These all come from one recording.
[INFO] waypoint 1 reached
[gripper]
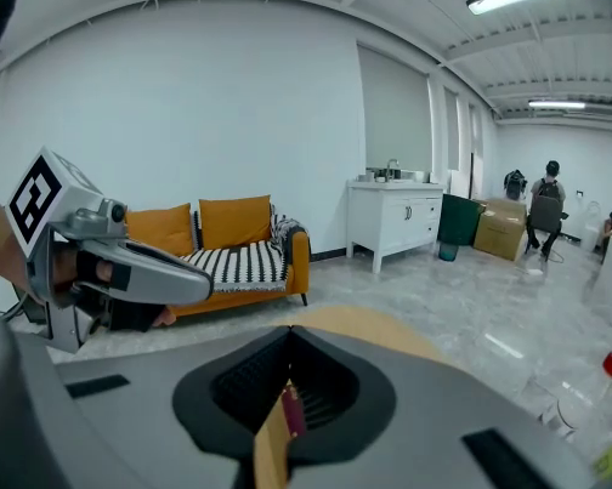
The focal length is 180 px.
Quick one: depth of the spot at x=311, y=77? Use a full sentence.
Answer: Looking through the camera, the spot at x=311, y=77 is about 1.31 meters away.
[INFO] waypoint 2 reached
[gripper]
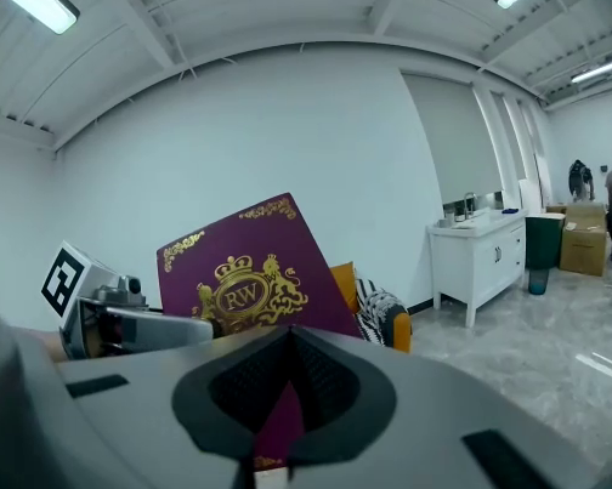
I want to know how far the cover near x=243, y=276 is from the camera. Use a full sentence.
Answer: In camera coordinates, the cover near x=243, y=276 has a depth of 0.15 meters.
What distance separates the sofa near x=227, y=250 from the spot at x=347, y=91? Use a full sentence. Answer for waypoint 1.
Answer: The spot at x=347, y=91 lies at a distance from the sofa near x=227, y=250 of about 1.85 meters.
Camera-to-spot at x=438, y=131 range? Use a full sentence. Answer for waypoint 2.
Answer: The spot at x=438, y=131 is at a depth of 1.59 meters.
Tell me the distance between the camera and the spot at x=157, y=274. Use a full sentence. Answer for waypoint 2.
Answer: The camera sees the spot at x=157, y=274 at a depth of 1.34 meters.
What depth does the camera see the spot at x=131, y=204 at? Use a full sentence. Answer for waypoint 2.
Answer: The range from the camera to the spot at x=131, y=204 is 1.24 meters.
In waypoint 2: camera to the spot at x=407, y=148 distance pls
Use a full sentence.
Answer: From where the picture was taken, the spot at x=407, y=148 is about 1.42 meters away.
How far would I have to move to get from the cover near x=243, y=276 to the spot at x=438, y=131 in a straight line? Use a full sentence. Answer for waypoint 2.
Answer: As the crow flies, the cover near x=243, y=276 to the spot at x=438, y=131 is 2.46 meters.
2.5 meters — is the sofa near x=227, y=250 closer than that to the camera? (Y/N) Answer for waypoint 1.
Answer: Y
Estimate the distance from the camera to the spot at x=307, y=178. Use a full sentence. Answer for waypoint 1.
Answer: The z-distance from the camera to the spot at x=307, y=178 is 1.60 meters.
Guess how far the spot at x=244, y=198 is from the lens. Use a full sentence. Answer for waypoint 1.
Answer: By my estimate, the spot at x=244, y=198 is 1.33 meters from the camera.
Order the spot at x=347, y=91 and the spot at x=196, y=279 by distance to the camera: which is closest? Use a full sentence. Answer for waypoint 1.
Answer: Depth-wise, of the spot at x=347, y=91 and the spot at x=196, y=279, the nearer is the spot at x=196, y=279.
